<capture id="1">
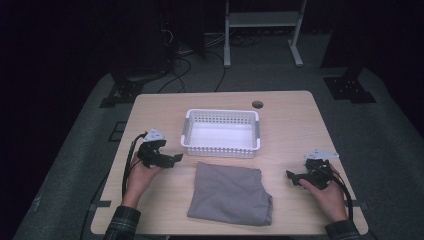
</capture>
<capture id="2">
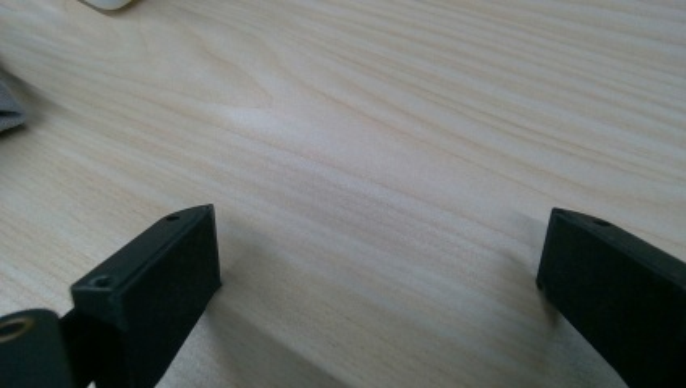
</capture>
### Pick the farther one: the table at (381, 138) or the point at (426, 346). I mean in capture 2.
The table at (381, 138).

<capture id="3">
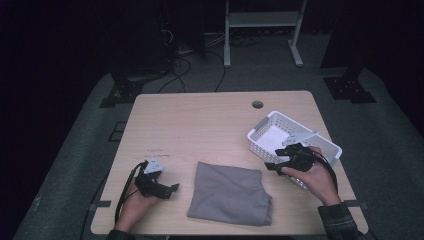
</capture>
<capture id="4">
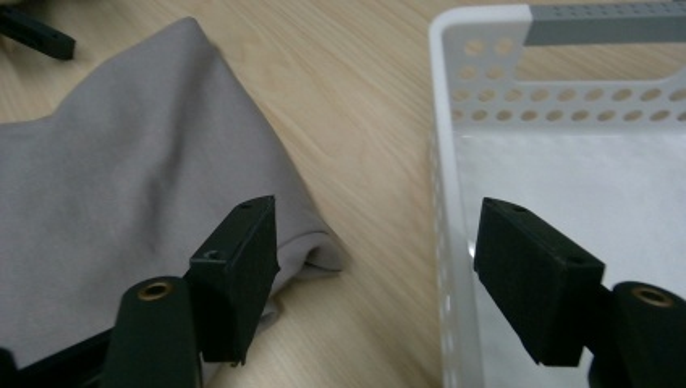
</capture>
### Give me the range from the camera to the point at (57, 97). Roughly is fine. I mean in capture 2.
About 129 millimeters.

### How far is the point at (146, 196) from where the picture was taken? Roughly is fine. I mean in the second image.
About 110 millimeters.

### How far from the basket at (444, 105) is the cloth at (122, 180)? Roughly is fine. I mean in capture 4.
About 163 millimeters.

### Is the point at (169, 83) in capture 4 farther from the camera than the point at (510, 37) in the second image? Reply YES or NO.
YES.

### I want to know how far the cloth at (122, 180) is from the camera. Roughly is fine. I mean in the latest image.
About 182 millimeters.

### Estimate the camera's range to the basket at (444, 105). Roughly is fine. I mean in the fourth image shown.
About 136 millimeters.

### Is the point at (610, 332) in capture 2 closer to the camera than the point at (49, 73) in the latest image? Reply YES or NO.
YES.

